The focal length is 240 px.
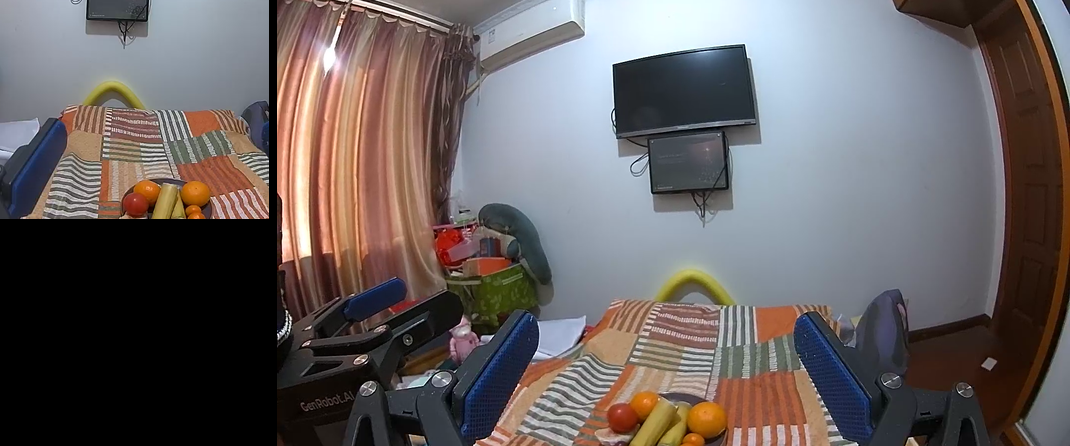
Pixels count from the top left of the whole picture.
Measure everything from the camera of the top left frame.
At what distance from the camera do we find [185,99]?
1.68 metres

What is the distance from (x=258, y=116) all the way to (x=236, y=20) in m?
0.72

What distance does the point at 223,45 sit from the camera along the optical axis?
1545 millimetres

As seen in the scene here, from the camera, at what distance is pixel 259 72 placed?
5.379ft

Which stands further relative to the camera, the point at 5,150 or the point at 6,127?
the point at 6,127

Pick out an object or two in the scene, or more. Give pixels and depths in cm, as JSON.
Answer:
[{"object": "striped patchwork cloth", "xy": [126, 151], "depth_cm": 74.0}, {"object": "yellow curved tube", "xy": [113, 86], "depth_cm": 158.1}, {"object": "red tomato", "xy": [136, 203], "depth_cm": 43.9}]

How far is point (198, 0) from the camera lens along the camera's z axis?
1.43 meters

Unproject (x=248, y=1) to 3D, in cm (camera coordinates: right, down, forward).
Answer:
(83.0, -75.8, 142.9)

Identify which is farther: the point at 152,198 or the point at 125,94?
the point at 125,94

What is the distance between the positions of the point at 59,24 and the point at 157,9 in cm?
67.2

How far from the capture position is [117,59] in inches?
61.20

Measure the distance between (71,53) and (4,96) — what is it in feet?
2.15

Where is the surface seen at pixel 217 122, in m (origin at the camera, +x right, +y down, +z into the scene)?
(0.306, 0.056, 0.846)

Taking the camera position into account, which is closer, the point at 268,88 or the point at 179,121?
the point at 179,121

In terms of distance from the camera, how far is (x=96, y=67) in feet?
5.15

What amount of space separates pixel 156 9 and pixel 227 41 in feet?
1.84

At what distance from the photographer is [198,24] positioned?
4.871 ft

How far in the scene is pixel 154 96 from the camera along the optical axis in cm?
166.3
